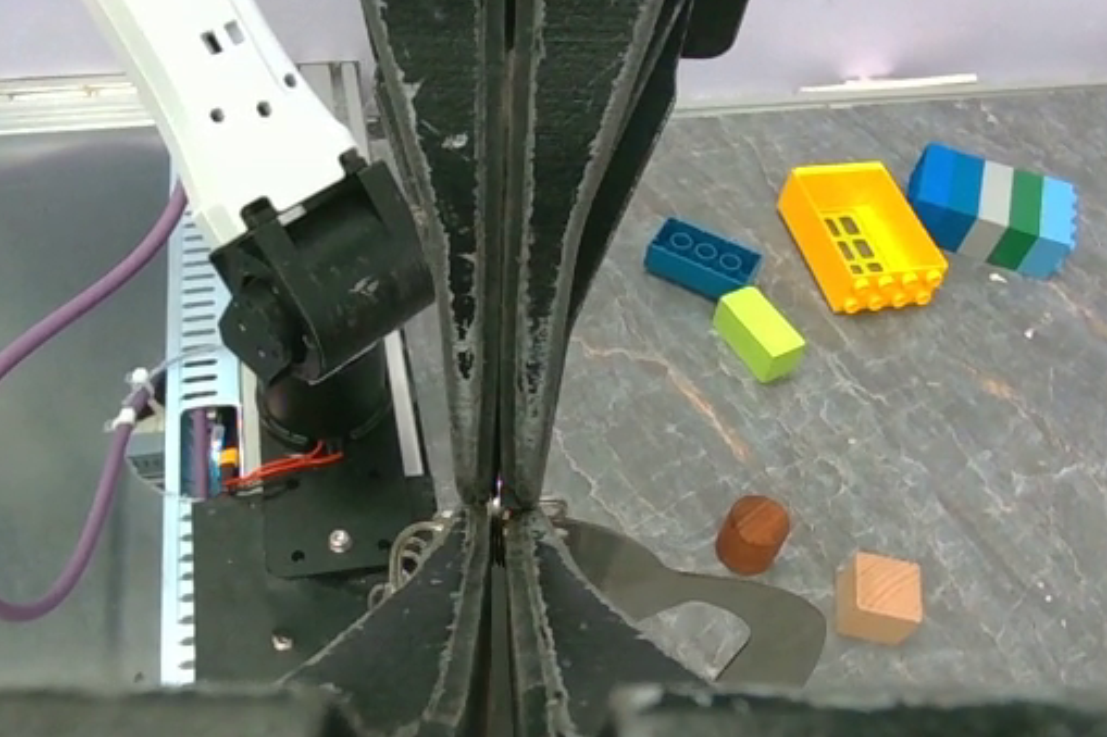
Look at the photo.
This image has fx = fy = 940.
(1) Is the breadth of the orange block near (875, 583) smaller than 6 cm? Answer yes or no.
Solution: yes
